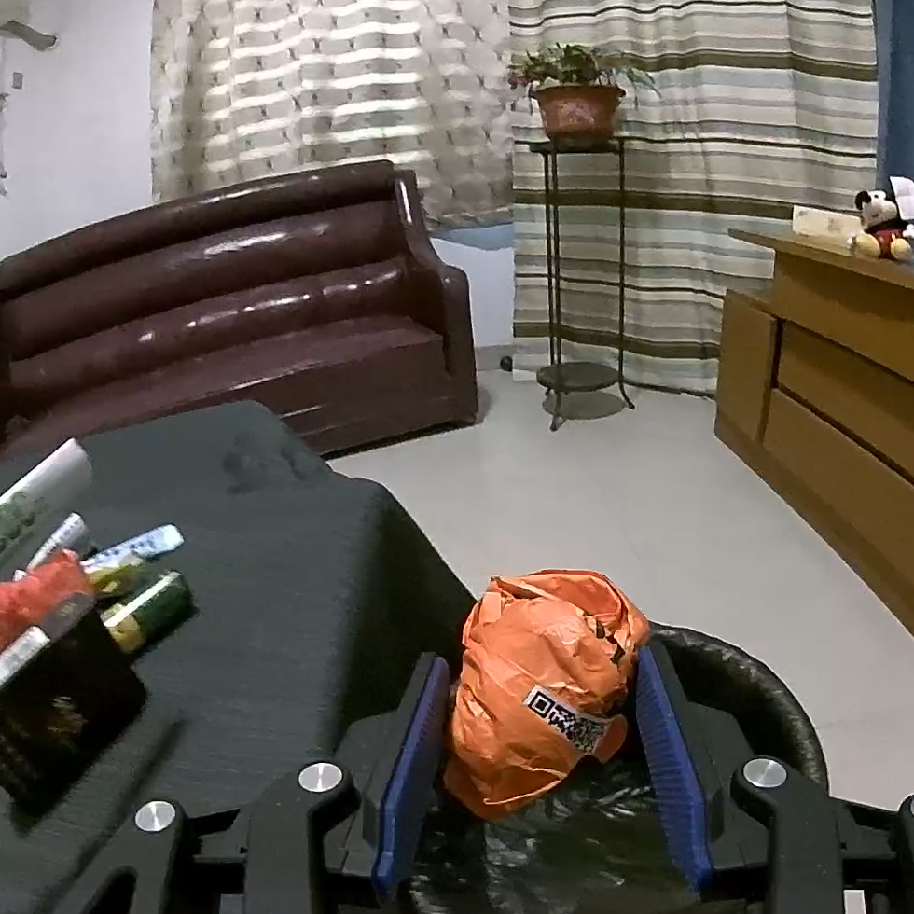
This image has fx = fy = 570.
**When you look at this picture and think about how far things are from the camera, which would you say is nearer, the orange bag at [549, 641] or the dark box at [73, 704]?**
The orange bag.

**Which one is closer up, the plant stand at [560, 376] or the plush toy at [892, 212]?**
The plush toy.

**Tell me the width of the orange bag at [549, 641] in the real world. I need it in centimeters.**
3 cm.

